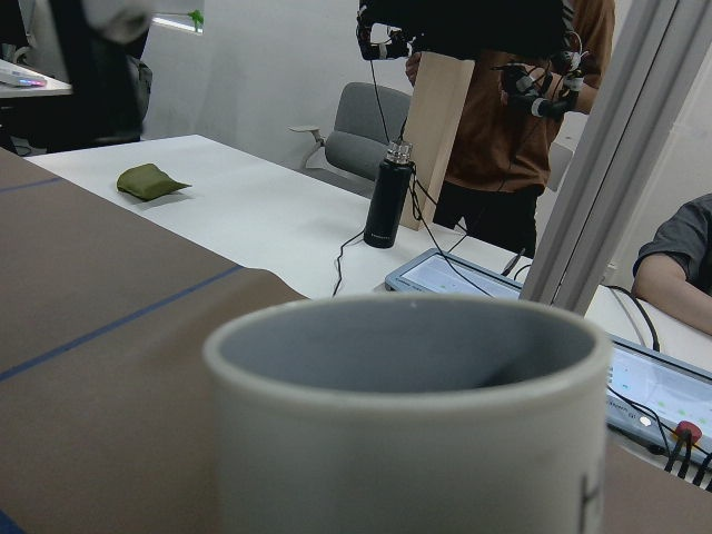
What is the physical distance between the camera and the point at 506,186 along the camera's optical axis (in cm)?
149.0

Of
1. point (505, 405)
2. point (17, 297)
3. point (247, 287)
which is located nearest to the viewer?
point (505, 405)

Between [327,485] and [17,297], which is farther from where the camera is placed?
[17,297]

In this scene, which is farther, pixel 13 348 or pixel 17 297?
pixel 17 297

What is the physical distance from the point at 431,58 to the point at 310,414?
1.102m

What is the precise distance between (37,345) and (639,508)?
0.595 metres

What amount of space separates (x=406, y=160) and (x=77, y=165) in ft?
2.550

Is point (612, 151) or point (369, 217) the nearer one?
point (612, 151)

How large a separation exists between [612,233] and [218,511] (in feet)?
1.309

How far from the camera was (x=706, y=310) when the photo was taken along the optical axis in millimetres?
1044

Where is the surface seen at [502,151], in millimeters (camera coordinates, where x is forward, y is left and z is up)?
(1463, -416, 323)

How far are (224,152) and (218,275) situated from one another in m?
0.901

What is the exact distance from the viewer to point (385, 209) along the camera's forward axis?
1091 mm

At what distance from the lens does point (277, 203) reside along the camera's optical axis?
123.6 cm

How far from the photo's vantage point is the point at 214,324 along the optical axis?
596mm

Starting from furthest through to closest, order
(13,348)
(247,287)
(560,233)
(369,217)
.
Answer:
(369,217), (247,287), (13,348), (560,233)

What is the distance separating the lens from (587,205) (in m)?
0.451

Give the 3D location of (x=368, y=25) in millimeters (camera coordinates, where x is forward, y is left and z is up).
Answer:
(1134, -28, 531)

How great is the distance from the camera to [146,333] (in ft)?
1.836

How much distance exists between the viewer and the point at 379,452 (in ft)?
0.412

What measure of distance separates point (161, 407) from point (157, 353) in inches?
3.14

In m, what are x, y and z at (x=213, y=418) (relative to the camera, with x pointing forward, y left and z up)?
(0.470, 0.131, -0.141)

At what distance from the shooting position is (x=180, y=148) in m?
1.469
